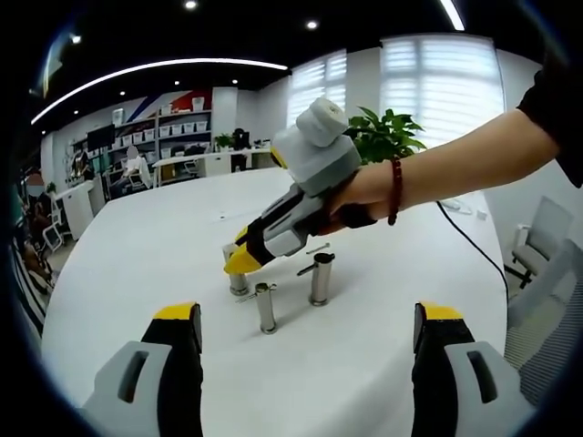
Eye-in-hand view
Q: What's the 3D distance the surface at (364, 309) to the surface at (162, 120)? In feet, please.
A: 18.2
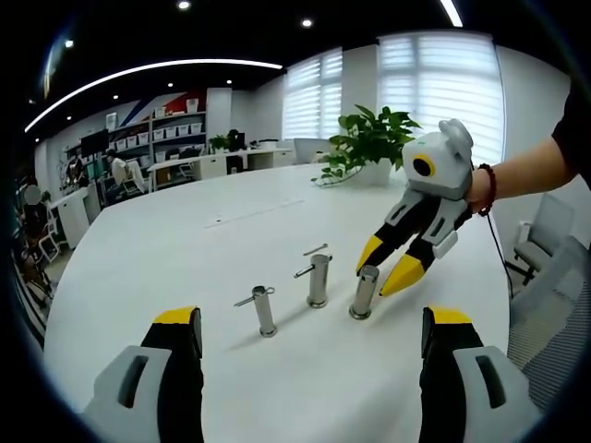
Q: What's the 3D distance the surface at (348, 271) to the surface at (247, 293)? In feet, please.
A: 0.5
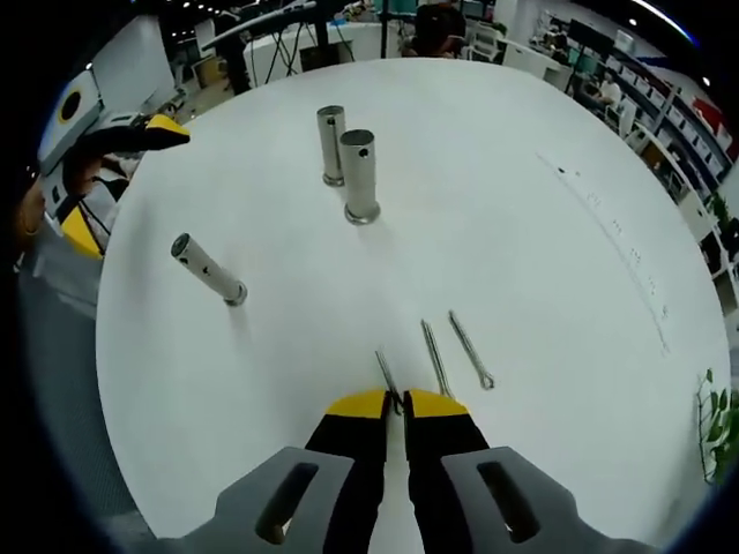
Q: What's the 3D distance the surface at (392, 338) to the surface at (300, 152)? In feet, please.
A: 0.6
